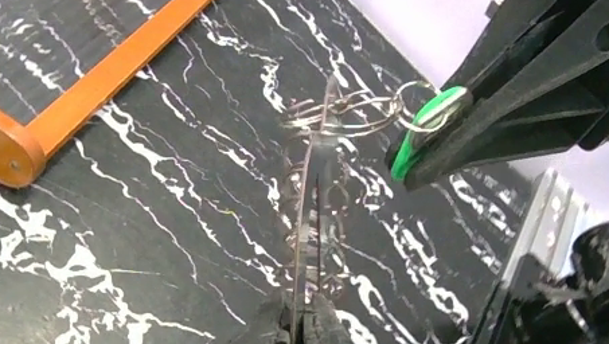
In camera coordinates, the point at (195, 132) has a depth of 438mm.
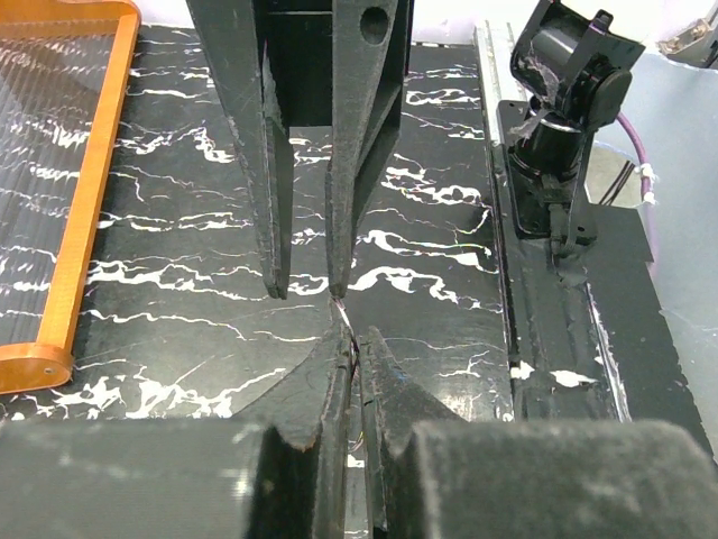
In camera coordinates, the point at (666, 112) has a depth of 548mm.
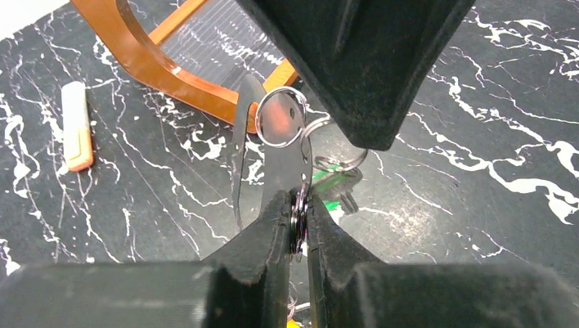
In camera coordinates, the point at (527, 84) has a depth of 299mm.
